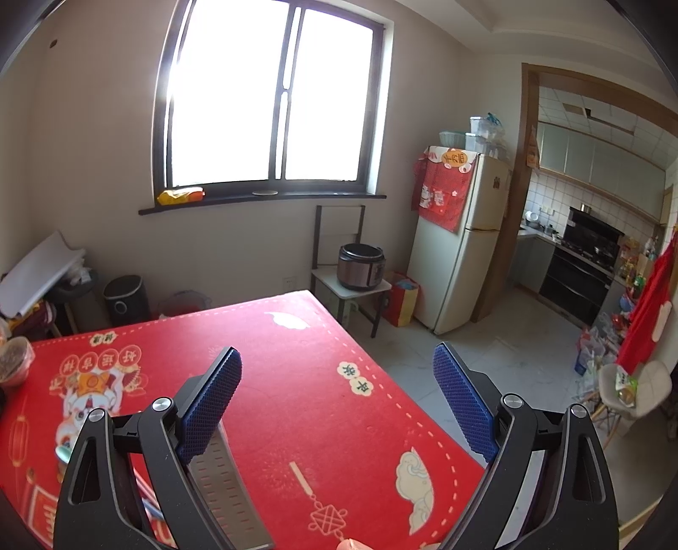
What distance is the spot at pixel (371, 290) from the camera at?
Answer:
1.52 m
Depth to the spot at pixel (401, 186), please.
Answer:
1.81 m
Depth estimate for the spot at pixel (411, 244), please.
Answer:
2.13 m
